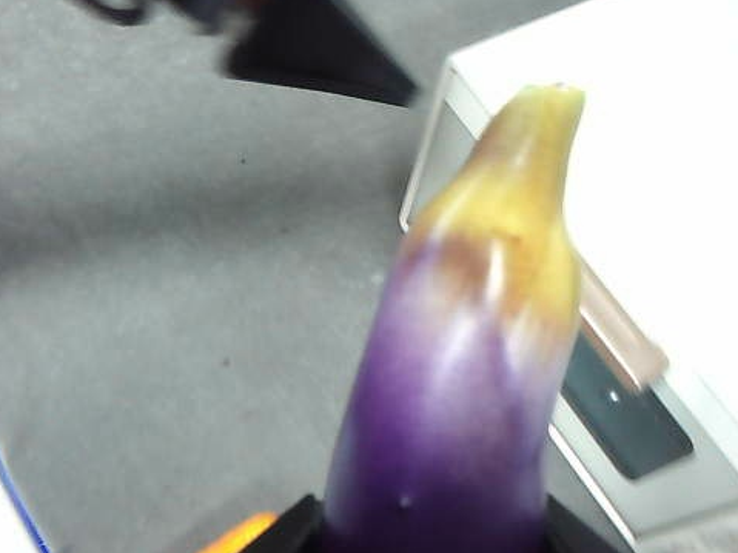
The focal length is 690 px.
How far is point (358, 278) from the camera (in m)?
0.55
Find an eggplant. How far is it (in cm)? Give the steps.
Position in the image: (433, 504)
Opposite edges: (351, 392), (548, 417)
Span in the image = sqrt((548 - 351)^2 + (417 - 392)^2) = 199 px
Physical span: about 2.6 cm
Distance from the camera = focal length * physical span / span in the image = 690 * 2.6 / 199 = 9.0 cm
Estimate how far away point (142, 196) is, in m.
0.54
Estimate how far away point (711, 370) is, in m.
0.34
